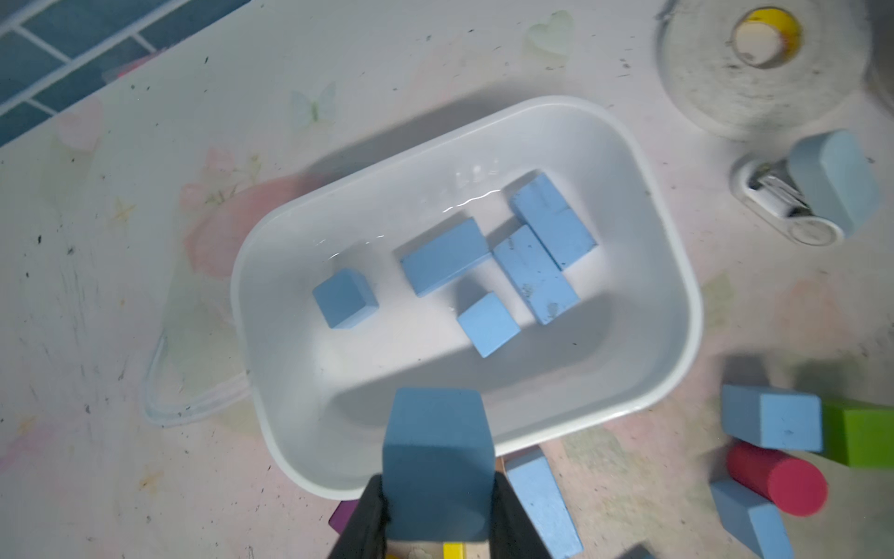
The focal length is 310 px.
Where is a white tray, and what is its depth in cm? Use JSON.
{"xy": [579, 371], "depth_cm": 21.9}
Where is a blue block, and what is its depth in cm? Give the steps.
Pixel: (439, 443)
Endpoints: (382, 464), (494, 466)
Apparent size = √((494 - 382)² + (466 - 464)²) = 112 px
Real size ≈ 2.9 cm
Distance = focal length · real size / apparent size = 310 · 2.9 / 112 = 8.0 cm
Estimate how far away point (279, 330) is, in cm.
21.6
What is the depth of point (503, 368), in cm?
22.7
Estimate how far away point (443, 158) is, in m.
0.192
